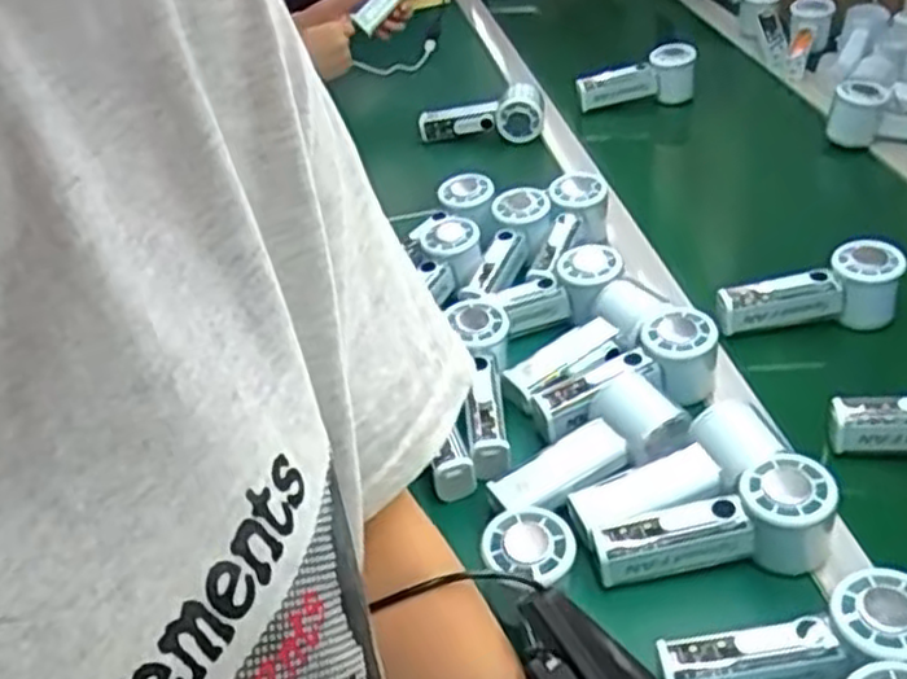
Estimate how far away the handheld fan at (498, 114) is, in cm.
111.6
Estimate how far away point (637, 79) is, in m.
1.148
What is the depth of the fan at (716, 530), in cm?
59.1
